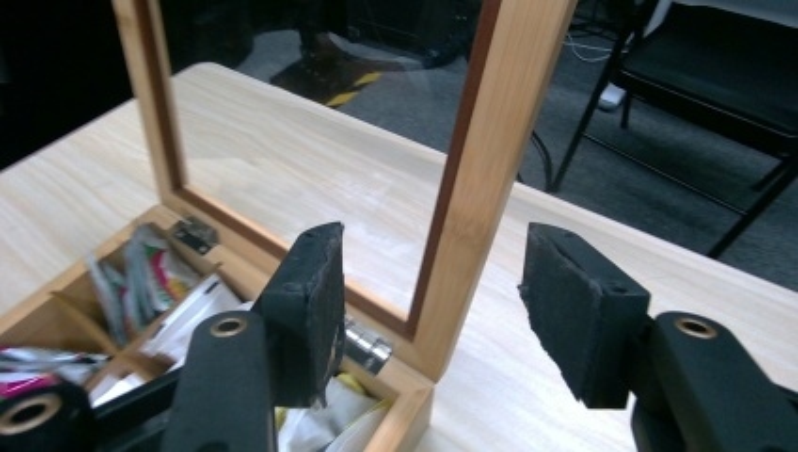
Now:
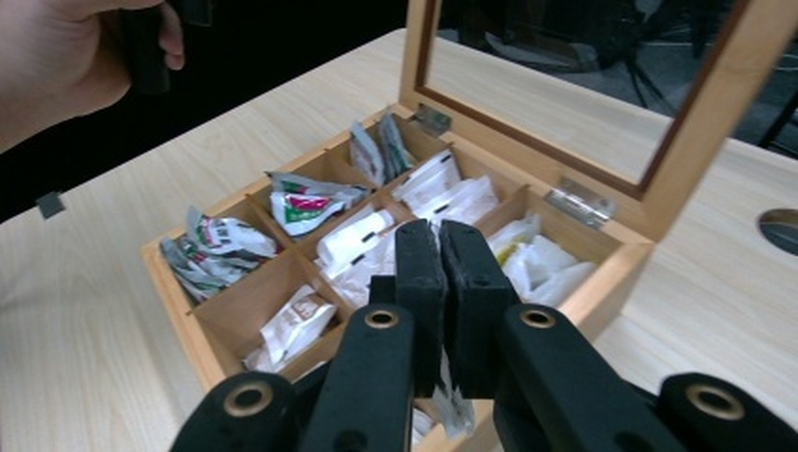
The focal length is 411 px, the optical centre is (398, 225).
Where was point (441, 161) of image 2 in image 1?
[206, 291]
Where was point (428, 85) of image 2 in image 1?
[187, 186]
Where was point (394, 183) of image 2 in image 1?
[141, 339]
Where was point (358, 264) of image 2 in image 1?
out of view
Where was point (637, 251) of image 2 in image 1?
[414, 403]
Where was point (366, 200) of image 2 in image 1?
[101, 372]
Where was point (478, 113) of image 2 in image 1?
[245, 227]
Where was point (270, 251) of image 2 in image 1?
out of view
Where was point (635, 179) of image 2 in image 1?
[404, 316]
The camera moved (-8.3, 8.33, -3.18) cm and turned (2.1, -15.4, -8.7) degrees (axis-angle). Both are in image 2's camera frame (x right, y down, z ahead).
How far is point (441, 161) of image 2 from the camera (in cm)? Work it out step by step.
In image 1: (206, 291)
Lens distortion: small
Corrected for the turn = (206, 291) rotated by (-2.1, 15.4, 8.7) degrees = (319, 281)
Disparity in x = 319 - 441 = -122 px
Pixels from centre = 319 - 398 = -79 px
Depth = (focal length * move right - pixels from centre * move ahead) / disparity = (411 * (-8.3) - (-79) * (-3.18)) / (-122) = (-3411.3 - 251.22) / (-122) = -3662.52 / (-122) = 30.0 cm
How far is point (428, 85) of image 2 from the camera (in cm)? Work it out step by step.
In image 1: (187, 186)
Lens distortion: small
Corrected for the turn = (187, 186) rotated by (-2.1, 15.4, 8.7) degrees = (319, 183)
Disparity in x = 319 - 428 = -109 px
Pixels from centre = 319 - 398 = -79 px
Depth = (focal length * move right - pixels from centre * move ahead) / disparity = (411 * (-8.3) - (-79) * (-3.18)) / (-109) = (-3411.3 - 251.22) / (-109) = -3662.52 / (-109) = 33.6 cm
